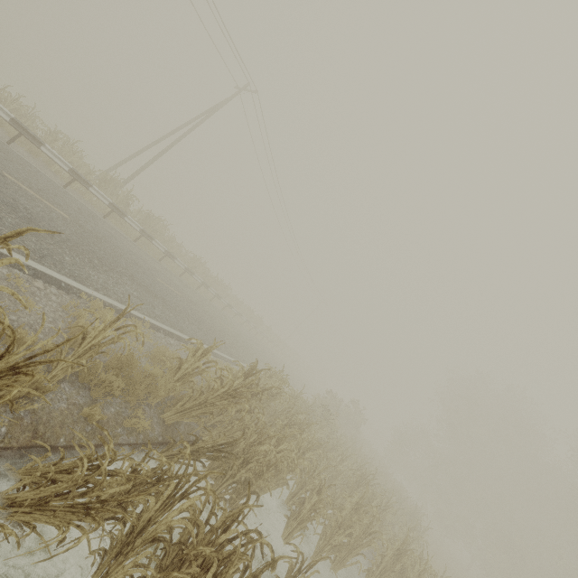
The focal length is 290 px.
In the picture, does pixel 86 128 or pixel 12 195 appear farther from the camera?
pixel 86 128

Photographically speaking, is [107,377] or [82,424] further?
[107,377]

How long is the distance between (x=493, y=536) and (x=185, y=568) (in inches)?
1289

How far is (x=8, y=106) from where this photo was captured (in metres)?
11.5

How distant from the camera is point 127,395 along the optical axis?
5.13m

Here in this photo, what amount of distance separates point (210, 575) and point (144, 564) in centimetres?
86

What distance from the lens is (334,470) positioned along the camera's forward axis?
35.0 feet

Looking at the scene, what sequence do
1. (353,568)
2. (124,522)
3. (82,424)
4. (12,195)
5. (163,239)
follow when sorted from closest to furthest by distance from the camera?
(124,522) < (82,424) < (12,195) < (353,568) < (163,239)

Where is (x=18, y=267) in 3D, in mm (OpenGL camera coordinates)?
(-4822, 378, -5152)

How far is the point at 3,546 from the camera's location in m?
2.91

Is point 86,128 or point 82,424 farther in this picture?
point 86,128

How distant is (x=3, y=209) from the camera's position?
230 inches

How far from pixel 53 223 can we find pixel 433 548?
31.0 meters

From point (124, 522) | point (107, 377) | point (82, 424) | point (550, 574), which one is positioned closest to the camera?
point (124, 522)

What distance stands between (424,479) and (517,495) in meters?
8.11

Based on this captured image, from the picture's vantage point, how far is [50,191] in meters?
9.07

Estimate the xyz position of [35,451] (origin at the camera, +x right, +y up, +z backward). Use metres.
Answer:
(-2.95, -1.89, -3.37)
